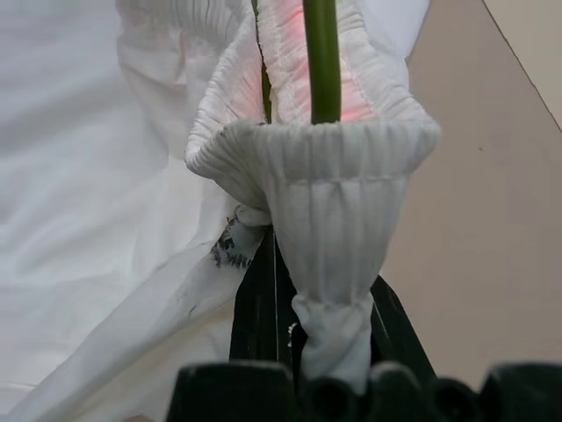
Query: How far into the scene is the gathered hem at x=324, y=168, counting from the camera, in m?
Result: roughly 0.056 m
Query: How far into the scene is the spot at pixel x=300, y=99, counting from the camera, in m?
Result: roughly 0.078 m
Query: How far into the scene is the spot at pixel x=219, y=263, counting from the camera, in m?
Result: roughly 0.099 m
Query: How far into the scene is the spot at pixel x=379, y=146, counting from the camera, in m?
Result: roughly 0.056 m
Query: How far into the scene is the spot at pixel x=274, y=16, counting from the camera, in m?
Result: roughly 0.088 m
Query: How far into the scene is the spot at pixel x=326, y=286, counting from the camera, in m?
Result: roughly 0.061 m
